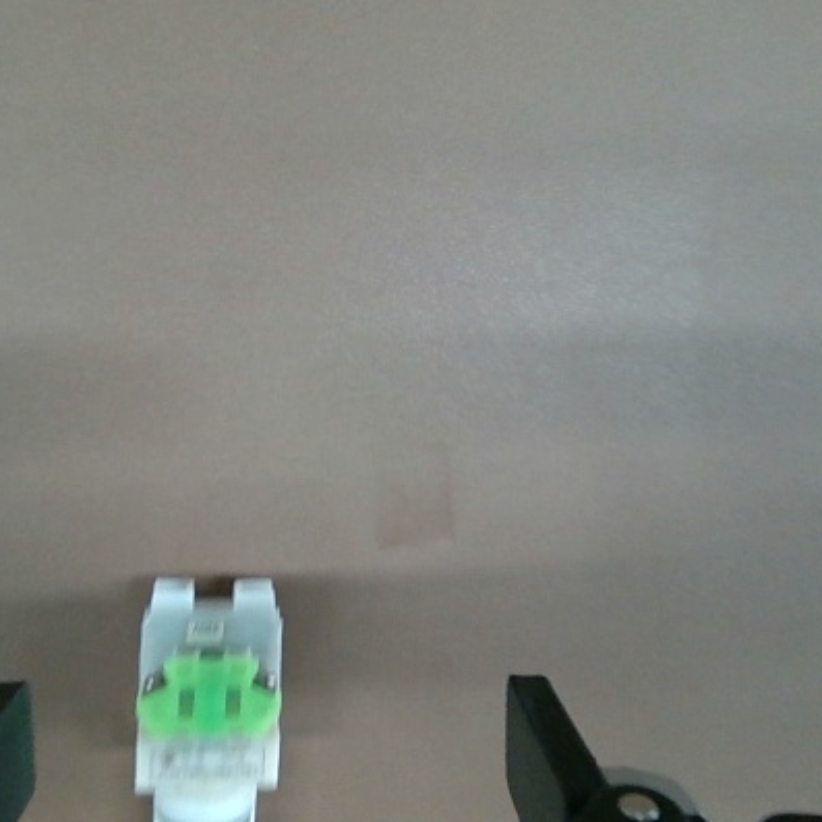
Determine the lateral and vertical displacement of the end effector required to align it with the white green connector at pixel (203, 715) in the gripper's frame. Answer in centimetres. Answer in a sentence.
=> The gripper should go 2.1 centimetres to the left and 2.4 centimetres down.
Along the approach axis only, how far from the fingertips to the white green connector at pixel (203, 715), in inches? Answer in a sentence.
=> The approach depth from the fingertips to the white green connector at pixel (203, 715) is about 1.5 inches.
